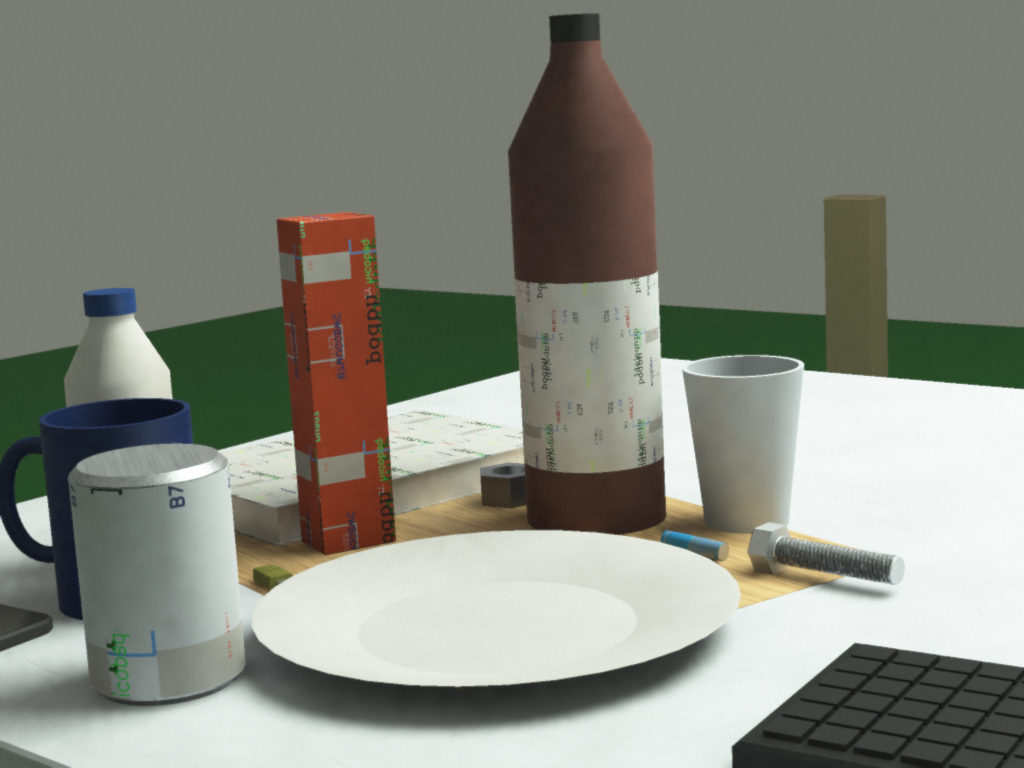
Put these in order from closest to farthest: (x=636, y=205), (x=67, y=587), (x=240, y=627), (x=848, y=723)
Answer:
(x=848, y=723) < (x=240, y=627) < (x=67, y=587) < (x=636, y=205)

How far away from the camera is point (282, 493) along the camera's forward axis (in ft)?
3.49

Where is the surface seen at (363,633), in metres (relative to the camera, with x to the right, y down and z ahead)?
(-0.075, 0.127, 0.852)

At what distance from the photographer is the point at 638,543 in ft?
3.08

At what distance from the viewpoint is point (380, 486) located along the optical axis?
1019 millimetres

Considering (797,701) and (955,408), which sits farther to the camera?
(955,408)

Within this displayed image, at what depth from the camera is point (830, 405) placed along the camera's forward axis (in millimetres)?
1360

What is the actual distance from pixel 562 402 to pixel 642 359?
0.06 m

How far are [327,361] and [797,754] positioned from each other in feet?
1.41

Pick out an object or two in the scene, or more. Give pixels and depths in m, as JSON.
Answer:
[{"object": "can", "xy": [157, 573], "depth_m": 0.765}, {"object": "battery", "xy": [697, 545], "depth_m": 0.962}]

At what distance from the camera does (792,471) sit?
3.326 ft

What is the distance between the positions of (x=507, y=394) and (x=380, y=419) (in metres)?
0.47

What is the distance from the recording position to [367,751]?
715 millimetres

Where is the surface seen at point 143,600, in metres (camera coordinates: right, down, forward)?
(-0.168, 0.099, 0.767)

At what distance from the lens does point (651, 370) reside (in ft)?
3.34

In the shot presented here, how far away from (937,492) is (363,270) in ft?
1.30

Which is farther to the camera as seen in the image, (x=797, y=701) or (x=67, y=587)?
(x=67, y=587)

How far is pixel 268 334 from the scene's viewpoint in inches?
241.68
